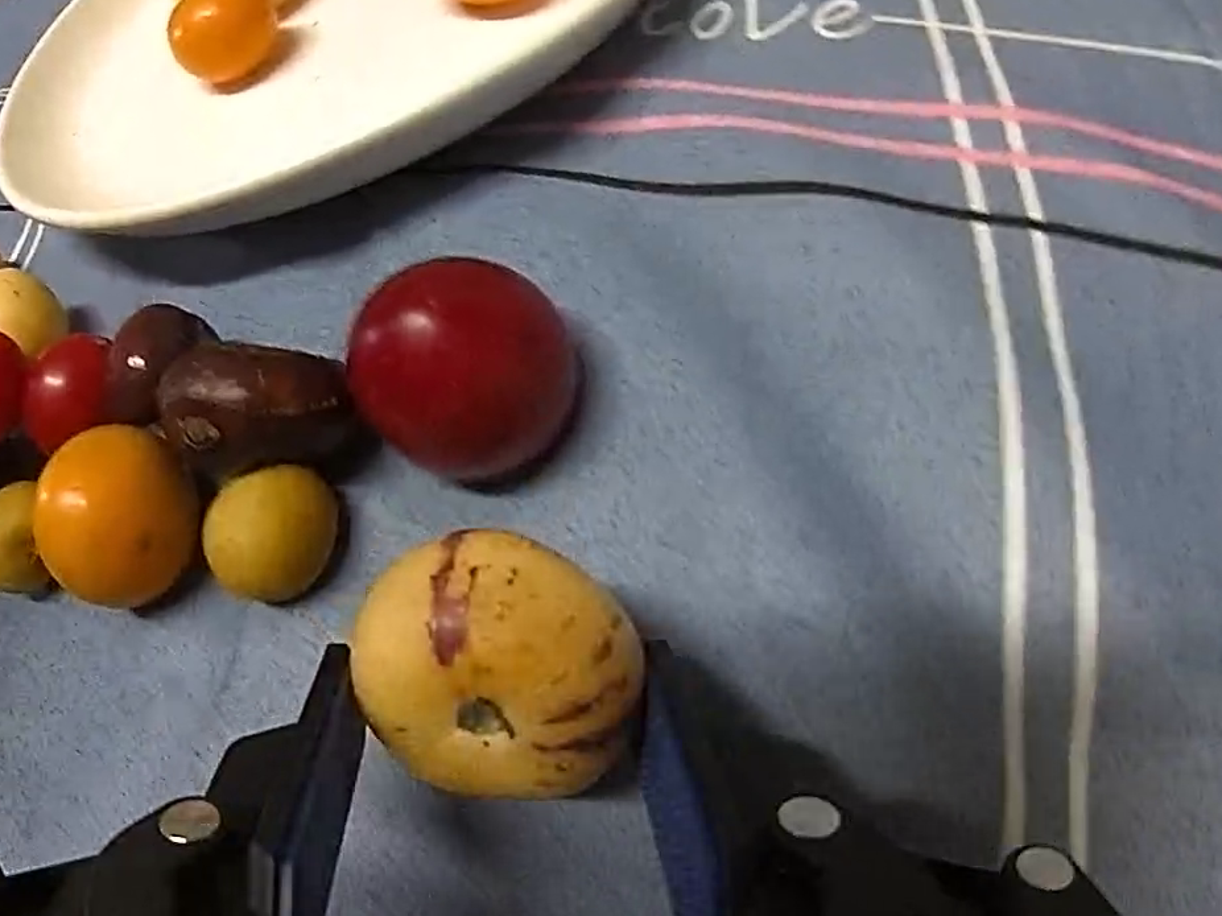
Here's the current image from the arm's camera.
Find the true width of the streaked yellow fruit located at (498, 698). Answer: 4.1 cm
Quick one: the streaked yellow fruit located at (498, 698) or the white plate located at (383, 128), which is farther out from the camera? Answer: The white plate
